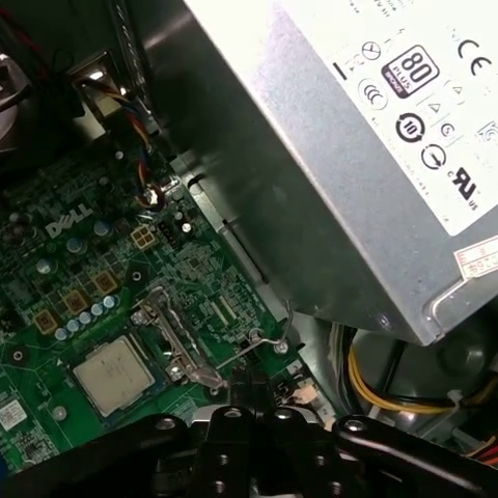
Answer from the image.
What is the depth value of the cpu?
[A] 1005 mm
[B] 2176 mm
[C] 464 mm
[D] 214 mm
[D] 214 mm

open gripper how much for the cpu?
[A] 10 mm
[B] 5 mm
[C] 34 mm
[D] 18 mm
[C] 34 mm

